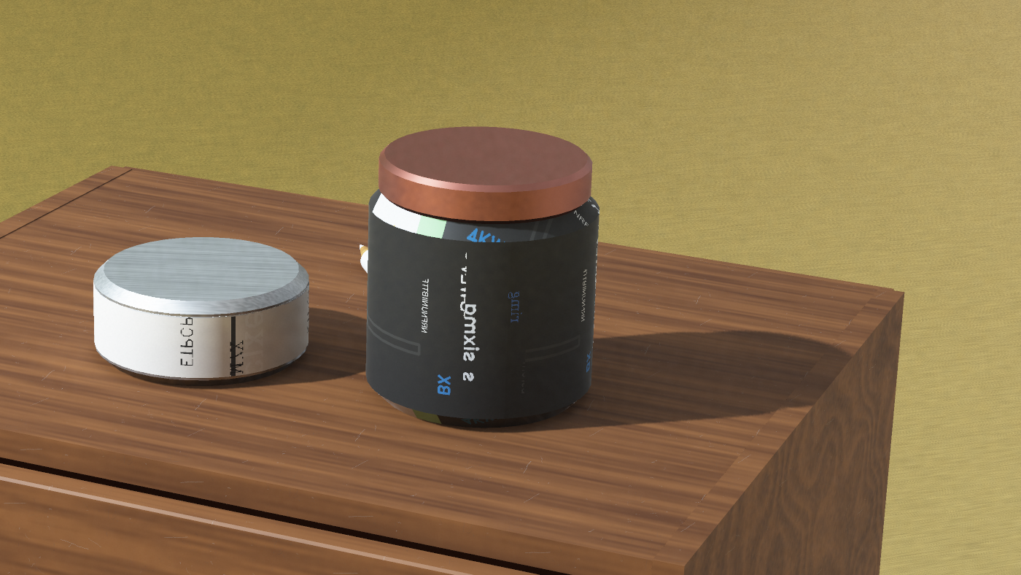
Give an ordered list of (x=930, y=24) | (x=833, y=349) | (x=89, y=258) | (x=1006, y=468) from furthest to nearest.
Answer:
(x=930, y=24), (x=1006, y=468), (x=89, y=258), (x=833, y=349)

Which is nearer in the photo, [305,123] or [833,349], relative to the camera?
[833,349]

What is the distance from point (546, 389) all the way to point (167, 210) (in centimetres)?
30.2

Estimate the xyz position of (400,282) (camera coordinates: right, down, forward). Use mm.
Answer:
(-41, -2, 983)

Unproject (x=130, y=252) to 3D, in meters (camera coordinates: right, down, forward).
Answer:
(-0.153, -0.014, 1.065)

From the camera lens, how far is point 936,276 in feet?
8.607

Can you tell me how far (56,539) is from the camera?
969 mm

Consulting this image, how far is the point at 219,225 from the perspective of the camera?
1211 millimetres

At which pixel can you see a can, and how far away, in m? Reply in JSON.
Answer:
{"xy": [201, 311], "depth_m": 1.012}

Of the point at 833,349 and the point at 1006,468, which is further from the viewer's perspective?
the point at 1006,468

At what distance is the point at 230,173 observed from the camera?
9.403 feet

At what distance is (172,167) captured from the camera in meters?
2.879

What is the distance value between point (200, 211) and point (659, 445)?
328 mm

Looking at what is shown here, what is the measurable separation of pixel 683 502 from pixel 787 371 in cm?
14.1

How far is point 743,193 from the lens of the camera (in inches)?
112.73

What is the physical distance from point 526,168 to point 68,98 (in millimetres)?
2210

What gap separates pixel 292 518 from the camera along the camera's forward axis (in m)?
1.271

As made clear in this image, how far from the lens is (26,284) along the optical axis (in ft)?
3.697
